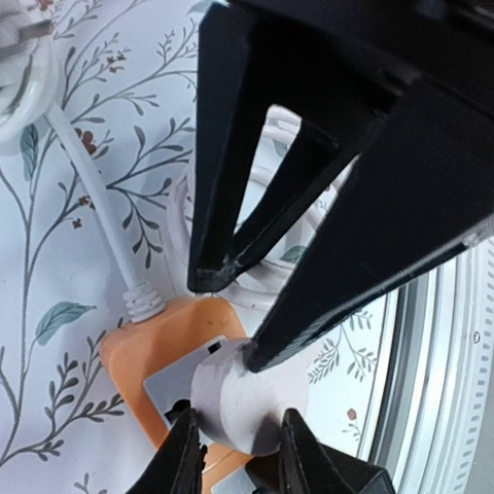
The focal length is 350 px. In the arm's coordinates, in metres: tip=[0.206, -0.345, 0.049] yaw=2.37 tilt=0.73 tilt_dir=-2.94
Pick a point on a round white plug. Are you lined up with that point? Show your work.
Round white plug: pixel (234, 397)
Spot straight below the gripper: (242, 423)
Gap right in the picture ≈ -0.006 m
Gap up in the picture ≈ 0.011 m
Picture right, in the arm's axes = (cos(yaw), sin(yaw)) = (cos(2.37), sin(2.37)) = (-0.717, 0.697)
Picture up, in the arm's axes = (-sin(yaw), cos(yaw)) = (-0.697, -0.717)
Move = gap right * picture right + gap up * picture up = -0.006 * (-0.717, 0.697) + 0.011 * (-0.697, -0.717) = (-0.003, -0.012) m
Goal = tip + move = (0.206, -0.345) + (-0.003, -0.012) = (0.203, -0.357) m
Distance to move = sqrt((-0.003)^2 + (-0.012)^2) = 0.012 m
Lined up (within 0.02 m)? 0.012 < 0.02, so yes
